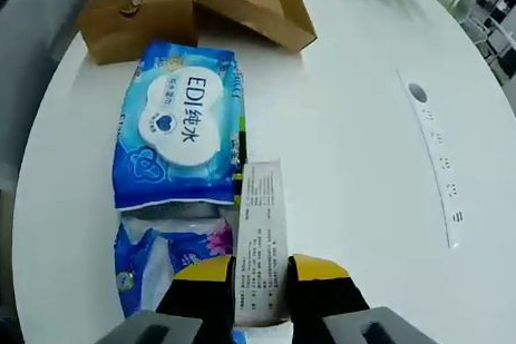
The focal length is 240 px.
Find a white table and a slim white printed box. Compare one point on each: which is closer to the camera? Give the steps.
White table: pixel (350, 135), depth ≈ 26.6 cm
Slim white printed box: pixel (261, 235), depth ≈ 12.4 cm
Compare the depths: 12.4 < 26.6
Closer: slim white printed box
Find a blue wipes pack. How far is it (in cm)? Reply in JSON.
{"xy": [176, 124], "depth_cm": 19.2}
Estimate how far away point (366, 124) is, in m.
0.277
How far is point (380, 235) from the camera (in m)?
0.220
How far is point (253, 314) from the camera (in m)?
0.087
